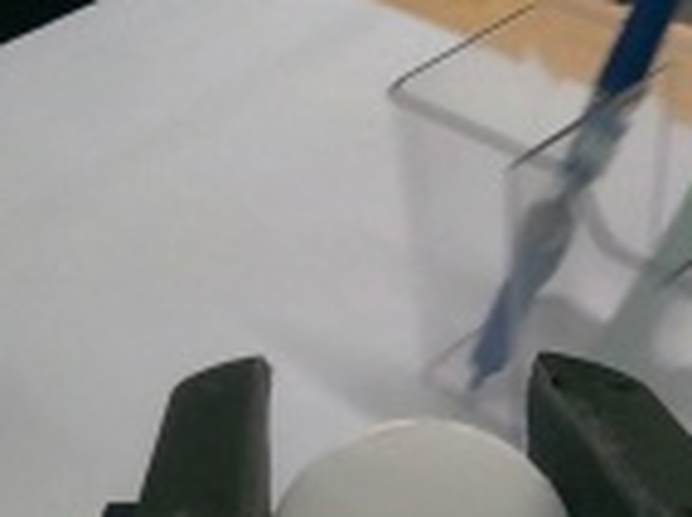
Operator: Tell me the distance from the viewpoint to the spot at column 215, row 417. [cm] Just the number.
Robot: 9.1
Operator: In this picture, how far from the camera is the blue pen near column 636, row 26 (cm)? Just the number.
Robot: 27.1
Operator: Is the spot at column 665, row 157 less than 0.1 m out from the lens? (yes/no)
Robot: no
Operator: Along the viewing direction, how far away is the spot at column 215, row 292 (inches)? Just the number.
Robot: 14.9
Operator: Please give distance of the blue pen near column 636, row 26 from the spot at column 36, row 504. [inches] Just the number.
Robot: 8.4
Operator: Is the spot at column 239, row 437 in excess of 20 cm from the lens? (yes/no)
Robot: no
